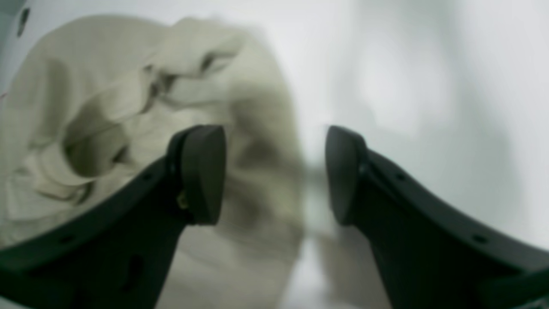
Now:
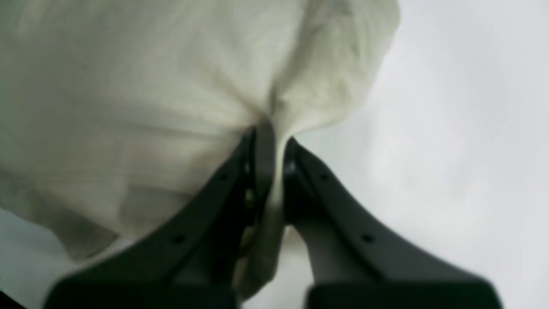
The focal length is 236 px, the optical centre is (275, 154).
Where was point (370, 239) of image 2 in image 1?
on the gripper
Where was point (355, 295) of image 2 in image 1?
on the gripper
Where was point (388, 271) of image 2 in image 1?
on the gripper
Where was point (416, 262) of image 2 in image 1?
on the gripper
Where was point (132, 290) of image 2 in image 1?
on the gripper
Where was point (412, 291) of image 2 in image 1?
on the gripper
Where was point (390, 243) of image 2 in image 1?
on the gripper
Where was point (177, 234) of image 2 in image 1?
on the gripper
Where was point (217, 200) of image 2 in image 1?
on the gripper
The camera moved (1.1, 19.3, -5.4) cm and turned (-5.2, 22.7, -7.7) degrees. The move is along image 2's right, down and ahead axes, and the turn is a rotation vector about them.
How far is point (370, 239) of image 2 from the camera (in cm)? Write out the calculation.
Same point in image 1: it moves with the camera, so can't triangulate
Depth ≈ 5.9 cm
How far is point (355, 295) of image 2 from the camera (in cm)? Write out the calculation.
Same point in image 1: it moves with the camera, so can't triangulate
Depth ≈ 3.9 cm
